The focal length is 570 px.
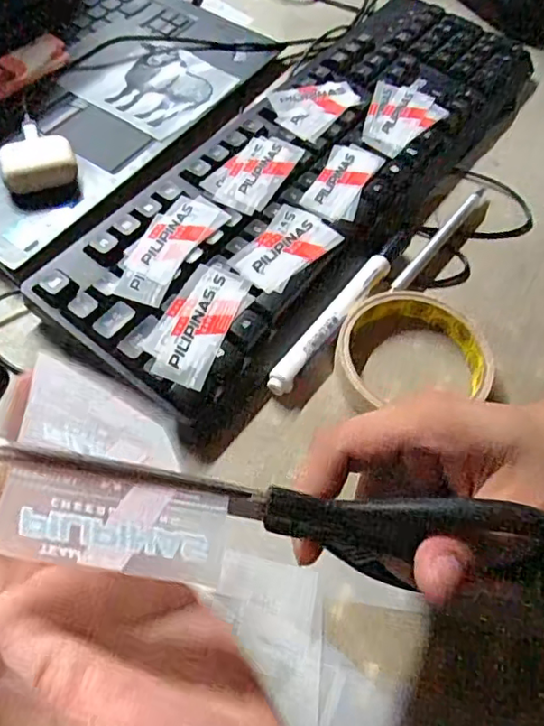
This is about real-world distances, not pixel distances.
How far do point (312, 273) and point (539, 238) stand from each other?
17.8cm

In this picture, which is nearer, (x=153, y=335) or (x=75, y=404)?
(x=75, y=404)

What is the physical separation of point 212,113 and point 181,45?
3.66 inches

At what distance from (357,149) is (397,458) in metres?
0.262

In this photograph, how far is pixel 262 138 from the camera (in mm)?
393

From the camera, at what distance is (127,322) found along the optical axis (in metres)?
0.314

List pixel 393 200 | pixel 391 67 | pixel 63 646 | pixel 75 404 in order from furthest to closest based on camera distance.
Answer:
1. pixel 391 67
2. pixel 393 200
3. pixel 75 404
4. pixel 63 646

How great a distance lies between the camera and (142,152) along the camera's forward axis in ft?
1.323

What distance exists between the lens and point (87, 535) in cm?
16.7

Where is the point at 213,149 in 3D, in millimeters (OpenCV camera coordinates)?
(-42, -150, 388)

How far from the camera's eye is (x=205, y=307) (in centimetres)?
32.5

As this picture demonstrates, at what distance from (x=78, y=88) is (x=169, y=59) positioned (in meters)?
0.084

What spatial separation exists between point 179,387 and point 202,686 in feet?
0.495

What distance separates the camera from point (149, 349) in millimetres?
308

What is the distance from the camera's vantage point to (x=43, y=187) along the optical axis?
1.231ft

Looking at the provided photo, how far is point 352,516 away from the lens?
0.195 m

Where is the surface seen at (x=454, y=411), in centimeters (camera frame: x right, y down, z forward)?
(6.9, 1.8, 22.7)

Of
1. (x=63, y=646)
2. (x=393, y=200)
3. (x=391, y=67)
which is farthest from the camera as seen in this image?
(x=391, y=67)

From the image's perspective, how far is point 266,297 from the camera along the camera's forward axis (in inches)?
13.14

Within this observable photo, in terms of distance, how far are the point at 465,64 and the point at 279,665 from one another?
0.457 metres

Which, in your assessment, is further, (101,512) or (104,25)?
(104,25)

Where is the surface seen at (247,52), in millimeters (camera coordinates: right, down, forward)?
(-23, -271, 479)
